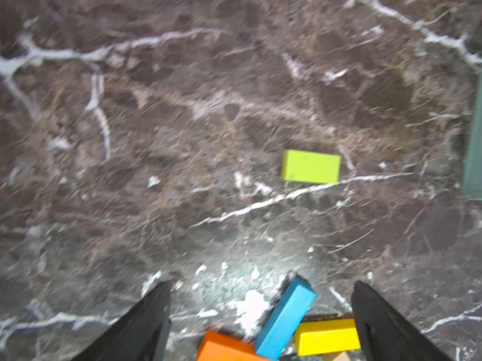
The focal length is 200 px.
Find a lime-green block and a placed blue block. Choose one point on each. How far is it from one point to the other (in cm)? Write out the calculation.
Lime-green block: pixel (312, 167), depth ≈ 21.7 cm
Placed blue block: pixel (286, 317), depth ≈ 23.8 cm
Gap across the image ≈ 16.6 cm
Depth gap = 23.8 - 21.7 = 2.1 cm
Total distance = √(gap across the image² + depth gap²) = √(16.6² + 2.1²) = 16.7 cm
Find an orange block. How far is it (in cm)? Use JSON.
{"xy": [219, 347], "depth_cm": 22.7}
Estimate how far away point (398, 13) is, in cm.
23.3
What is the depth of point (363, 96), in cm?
23.7
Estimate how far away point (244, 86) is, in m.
0.209
